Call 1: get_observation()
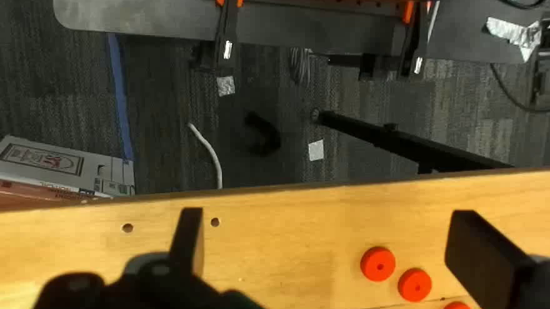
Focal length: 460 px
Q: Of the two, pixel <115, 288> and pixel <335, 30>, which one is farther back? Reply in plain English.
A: Pixel <335, 30> is the farther one.
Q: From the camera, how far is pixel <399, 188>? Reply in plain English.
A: Looks like 48.7 cm.
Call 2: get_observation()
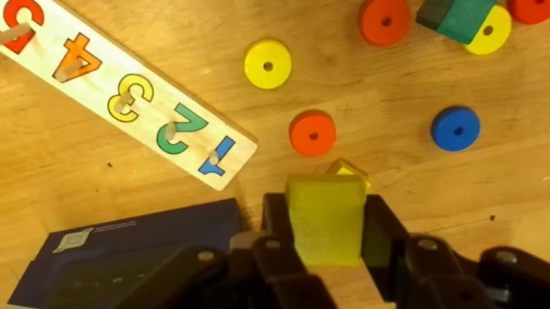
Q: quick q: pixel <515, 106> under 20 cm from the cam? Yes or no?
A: no
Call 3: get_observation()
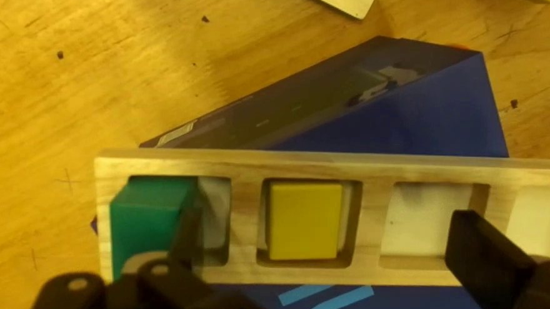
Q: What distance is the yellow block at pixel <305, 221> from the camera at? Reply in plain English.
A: Depth: 17.4 cm.
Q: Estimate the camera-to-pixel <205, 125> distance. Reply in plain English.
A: That's 26.2 cm.
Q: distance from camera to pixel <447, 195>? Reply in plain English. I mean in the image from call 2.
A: Its depth is about 42.6 cm.
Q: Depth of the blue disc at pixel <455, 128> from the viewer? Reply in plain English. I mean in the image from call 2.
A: Approximately 38.9 cm.
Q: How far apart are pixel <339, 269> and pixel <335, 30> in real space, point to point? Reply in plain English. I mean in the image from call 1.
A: Roughly 28.4 cm in a straight line.
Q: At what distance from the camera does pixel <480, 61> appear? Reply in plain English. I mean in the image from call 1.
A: Looks like 63.8 cm.
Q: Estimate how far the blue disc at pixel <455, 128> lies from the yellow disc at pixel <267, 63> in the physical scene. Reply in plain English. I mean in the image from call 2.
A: ~16.5 cm
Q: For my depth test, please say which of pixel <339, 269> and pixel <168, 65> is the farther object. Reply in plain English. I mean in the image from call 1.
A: Pixel <168, 65> is further.
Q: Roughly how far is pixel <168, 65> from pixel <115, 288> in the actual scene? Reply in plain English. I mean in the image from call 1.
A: Roughly 121.0 cm in a straight line.
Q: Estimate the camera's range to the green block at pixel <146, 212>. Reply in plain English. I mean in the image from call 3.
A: It's about 14.6 cm away.
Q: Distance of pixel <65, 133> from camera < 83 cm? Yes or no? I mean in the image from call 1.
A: no
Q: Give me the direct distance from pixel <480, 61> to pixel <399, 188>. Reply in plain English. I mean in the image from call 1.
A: The distance is about 26.3 cm.
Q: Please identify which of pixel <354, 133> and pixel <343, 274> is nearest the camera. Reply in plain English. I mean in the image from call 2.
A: Pixel <354, 133>.
